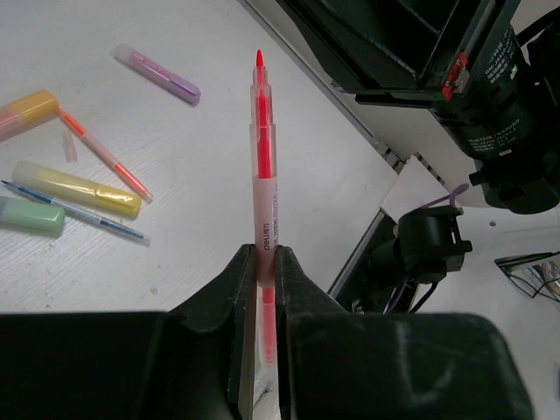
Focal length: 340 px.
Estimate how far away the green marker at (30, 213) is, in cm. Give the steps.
Physical span ≈ 2.3 cm
Edge pixels: (28, 226), (33, 202)
Span in pixels = √((33 − 28)² + (226 − 202)²) = 25 px
Depth = focal length × physical span ÷ span in pixels = 340 × 2.3 ÷ 25 = 31.3 cm
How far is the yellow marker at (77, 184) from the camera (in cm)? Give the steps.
Physical span ≈ 2.3 cm
Edge pixels: (73, 199), (80, 177)
Span in pixels = √((80 − 73)² + (199 − 177)²) = 23 px
Depth = focal length × physical span ÷ span in pixels = 340 × 2.3 ÷ 23 = 34.0 cm
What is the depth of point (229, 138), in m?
0.486
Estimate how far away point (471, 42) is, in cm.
14.5
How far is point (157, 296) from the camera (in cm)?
35.5
